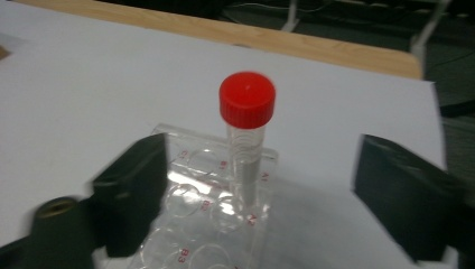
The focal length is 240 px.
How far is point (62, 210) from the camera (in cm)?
5.6
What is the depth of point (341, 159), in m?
0.216
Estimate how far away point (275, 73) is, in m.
0.299
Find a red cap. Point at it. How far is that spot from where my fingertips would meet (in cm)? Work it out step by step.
Where the fingertips would meet: pixel (256, 153), depth ≈ 11.2 cm
Red cap: pixel (247, 90), depth ≈ 8.6 cm
Ahead = object depth − fingertip depth = 8.6 − 11.2 = -2.6 cm
Right of the fingertips ≈ -0.5 cm
Down from the fingertips ≈ -2.4 cm
Total distance = √(ahead² + right² + down²) = √((-2.6)² + (-0.5)² + (-2.4)²) = 3.6 cm
